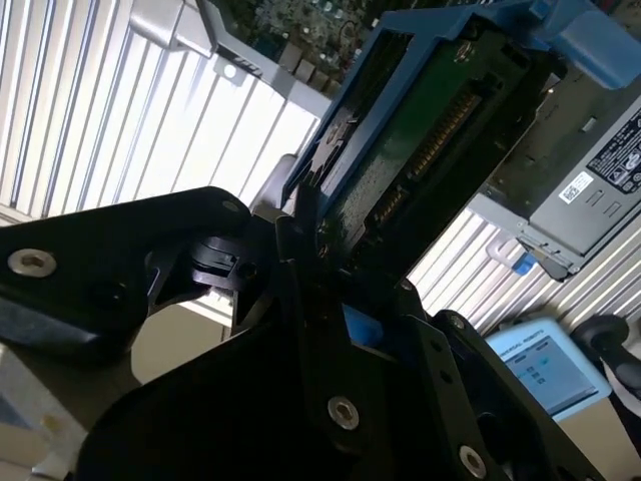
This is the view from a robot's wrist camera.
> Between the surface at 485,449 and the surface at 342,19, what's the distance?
Straight line: 41.5 cm.
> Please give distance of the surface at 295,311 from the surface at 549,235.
That's roughly 32.8 cm.
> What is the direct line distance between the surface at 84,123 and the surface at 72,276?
Around 49.8 cm.
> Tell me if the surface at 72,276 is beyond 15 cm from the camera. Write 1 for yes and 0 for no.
0
